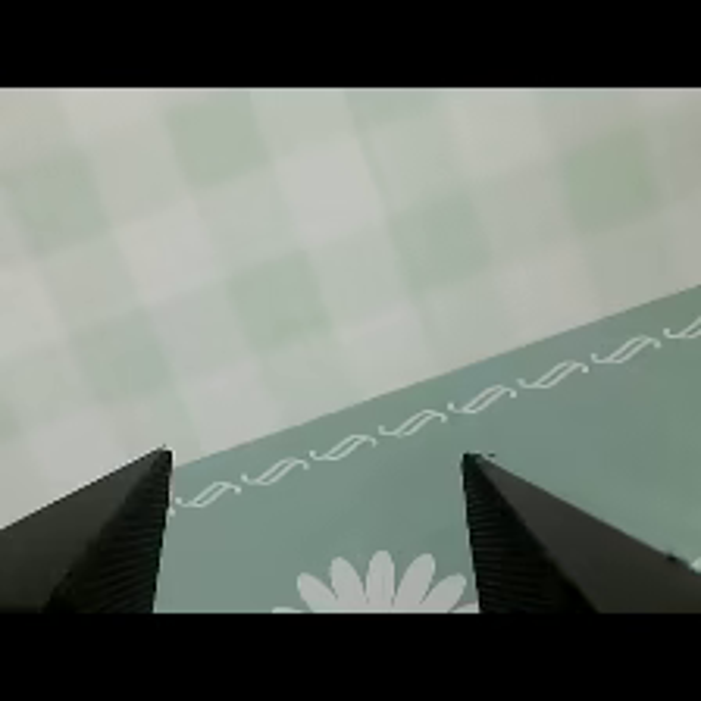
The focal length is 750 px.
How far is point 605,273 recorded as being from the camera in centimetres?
34.2

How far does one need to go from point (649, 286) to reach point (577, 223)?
0.04m

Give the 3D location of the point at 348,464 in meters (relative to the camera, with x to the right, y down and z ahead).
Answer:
(0.011, 0.049, 0.359)

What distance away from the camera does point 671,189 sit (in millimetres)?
335

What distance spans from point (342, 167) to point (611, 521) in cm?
21.2

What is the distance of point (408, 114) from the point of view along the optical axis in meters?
0.33

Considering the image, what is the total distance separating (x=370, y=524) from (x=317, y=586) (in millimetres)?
42

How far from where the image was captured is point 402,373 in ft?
1.15

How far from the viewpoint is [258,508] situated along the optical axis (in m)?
0.36

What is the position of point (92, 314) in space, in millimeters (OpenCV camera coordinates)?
(-108, -22, 346)

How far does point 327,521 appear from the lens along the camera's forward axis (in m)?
0.36

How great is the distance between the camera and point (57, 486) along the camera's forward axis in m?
0.36

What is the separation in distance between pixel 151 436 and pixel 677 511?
25.6cm

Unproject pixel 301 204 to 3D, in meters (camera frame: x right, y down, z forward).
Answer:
(-0.011, -0.071, 0.337)

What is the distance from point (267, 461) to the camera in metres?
0.36

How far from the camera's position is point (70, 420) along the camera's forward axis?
0.35 metres

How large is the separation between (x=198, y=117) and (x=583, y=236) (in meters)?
0.18

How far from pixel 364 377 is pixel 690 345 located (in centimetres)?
15.2
